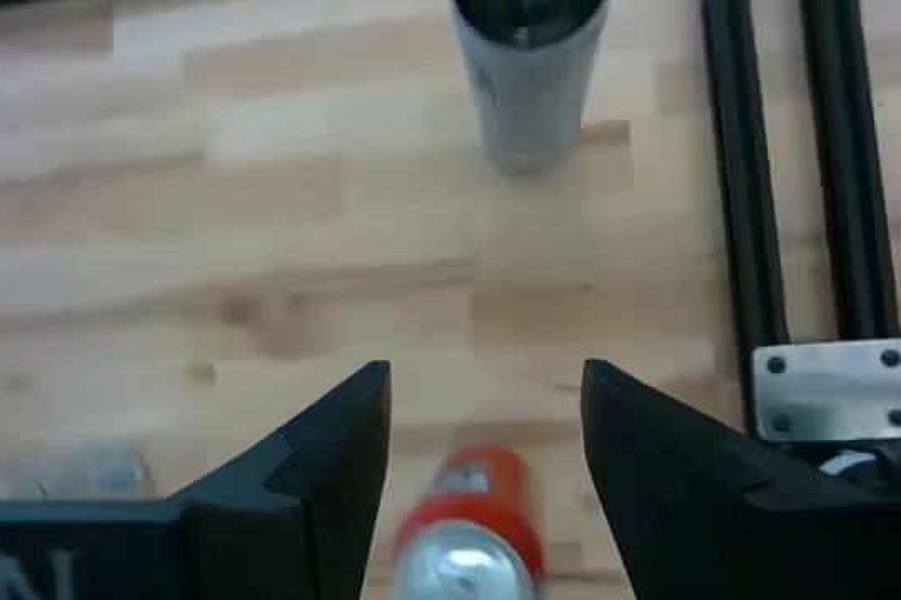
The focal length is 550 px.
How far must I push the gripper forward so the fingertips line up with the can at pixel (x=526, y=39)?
Estimated 109 millimeters.
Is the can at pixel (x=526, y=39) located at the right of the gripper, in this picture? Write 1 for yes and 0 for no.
1
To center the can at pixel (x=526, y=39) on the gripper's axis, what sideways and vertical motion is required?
The gripper should go 16 millimeters to the right and 74 millimeters up.
